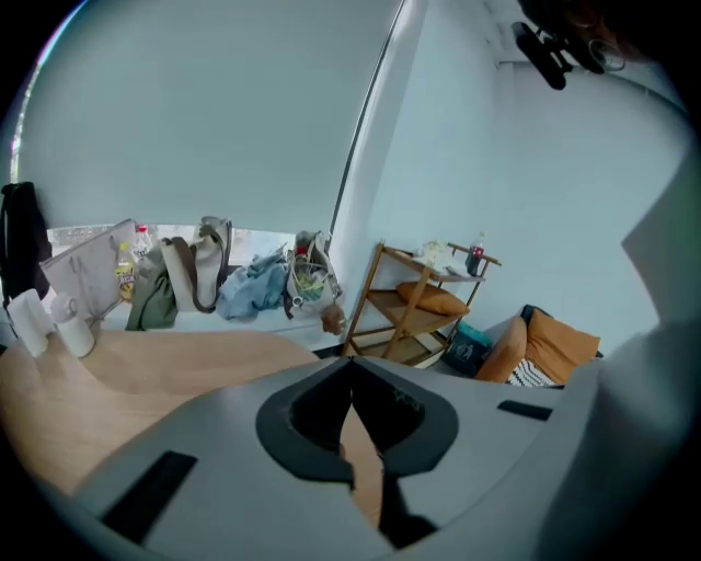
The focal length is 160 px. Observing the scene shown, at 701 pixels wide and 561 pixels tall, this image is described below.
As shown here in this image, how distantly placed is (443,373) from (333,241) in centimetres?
113.1

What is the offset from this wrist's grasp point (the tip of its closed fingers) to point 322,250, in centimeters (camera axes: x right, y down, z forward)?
(-10.4, -15.7, 49.9)

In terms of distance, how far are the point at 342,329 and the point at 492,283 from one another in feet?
3.97

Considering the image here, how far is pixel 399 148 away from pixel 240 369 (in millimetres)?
817

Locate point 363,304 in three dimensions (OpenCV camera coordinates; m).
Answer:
(0.065, 0.116, 0.733)

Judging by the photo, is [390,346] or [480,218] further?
[480,218]

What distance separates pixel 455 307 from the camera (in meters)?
0.76

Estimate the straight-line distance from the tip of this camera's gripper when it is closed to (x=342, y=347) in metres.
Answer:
0.87

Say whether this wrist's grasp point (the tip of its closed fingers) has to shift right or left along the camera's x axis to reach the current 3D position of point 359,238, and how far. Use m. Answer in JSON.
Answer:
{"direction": "right", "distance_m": 0.037}

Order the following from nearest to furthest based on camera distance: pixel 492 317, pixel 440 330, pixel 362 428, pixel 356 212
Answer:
pixel 362 428 < pixel 356 212 < pixel 492 317 < pixel 440 330

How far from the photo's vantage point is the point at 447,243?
0.99 metres

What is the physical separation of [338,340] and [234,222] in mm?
736

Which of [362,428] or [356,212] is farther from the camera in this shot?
[356,212]

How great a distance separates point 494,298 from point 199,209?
5.826ft

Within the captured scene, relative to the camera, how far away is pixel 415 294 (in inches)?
19.59

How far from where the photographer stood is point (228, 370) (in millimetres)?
263

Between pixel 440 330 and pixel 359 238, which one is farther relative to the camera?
pixel 440 330

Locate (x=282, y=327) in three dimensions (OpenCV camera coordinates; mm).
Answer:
(-262, 194, 617)

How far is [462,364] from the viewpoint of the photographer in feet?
3.27

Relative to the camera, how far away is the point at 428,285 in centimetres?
78.2

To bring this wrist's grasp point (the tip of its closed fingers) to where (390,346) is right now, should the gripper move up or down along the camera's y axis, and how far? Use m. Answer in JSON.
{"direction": "down", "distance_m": 0.197}

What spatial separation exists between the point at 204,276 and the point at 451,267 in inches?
33.49

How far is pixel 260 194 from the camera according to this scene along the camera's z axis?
546 millimetres

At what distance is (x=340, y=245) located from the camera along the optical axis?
772 millimetres

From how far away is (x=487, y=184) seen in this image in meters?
1.00

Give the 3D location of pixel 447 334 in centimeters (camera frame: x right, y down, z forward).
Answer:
(80.5, 46.2, 120.1)

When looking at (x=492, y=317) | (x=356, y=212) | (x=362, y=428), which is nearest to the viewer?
(x=362, y=428)
